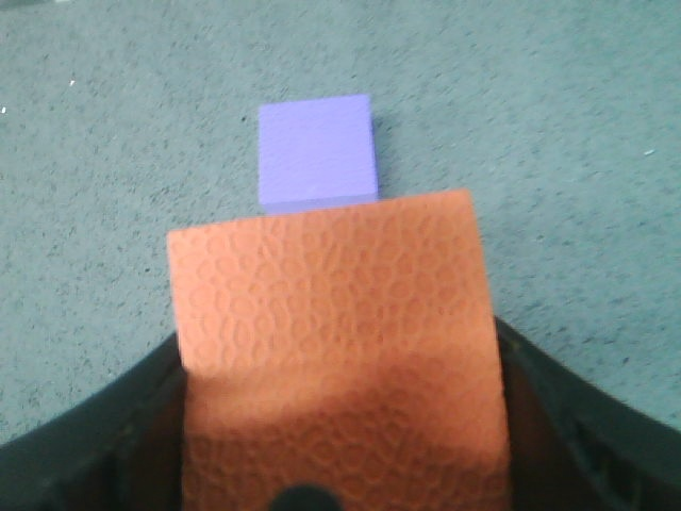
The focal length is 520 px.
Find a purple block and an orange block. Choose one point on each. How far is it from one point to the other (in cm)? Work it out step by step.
Purple block: pixel (317, 159), depth ~ 26.7 cm
Orange block: pixel (338, 350), depth ~ 9.6 cm
Offset across the image ~ 6.0 cm
Depth offset = 26.7 - 9.6 = 17.1 cm
Straight-line distance = sqrt(offset across the image**2 + depth offset**2) = sqrt(6.0**2 + 17.1**2) = 18.1 cm
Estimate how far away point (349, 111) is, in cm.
27.5
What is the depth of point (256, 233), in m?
0.099
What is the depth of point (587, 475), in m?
0.072
